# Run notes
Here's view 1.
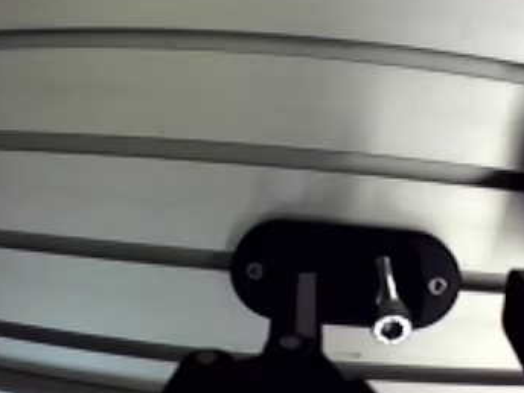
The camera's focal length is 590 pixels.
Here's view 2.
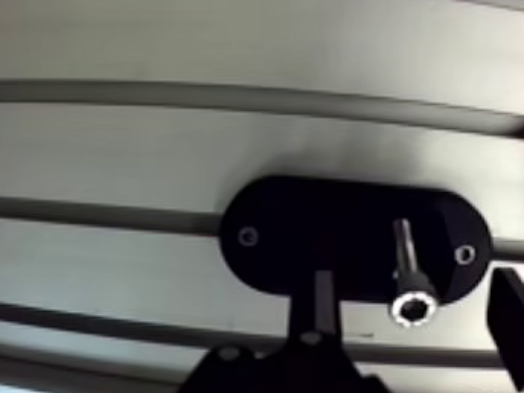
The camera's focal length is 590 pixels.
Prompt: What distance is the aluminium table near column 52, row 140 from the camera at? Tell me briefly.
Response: Around 22.7 cm.

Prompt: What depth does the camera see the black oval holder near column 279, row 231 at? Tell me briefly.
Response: 21.6 cm or so.

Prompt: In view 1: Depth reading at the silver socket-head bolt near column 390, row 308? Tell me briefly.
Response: Approximately 21.6 cm.

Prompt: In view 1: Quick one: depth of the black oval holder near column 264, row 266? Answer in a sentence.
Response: The black oval holder near column 264, row 266 sits about 25.5 cm away.

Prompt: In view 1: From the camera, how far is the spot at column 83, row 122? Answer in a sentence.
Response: I'd estimate 26.3 cm.

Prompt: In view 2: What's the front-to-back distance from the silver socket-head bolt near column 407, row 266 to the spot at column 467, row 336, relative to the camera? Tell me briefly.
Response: 4.6 cm behind.

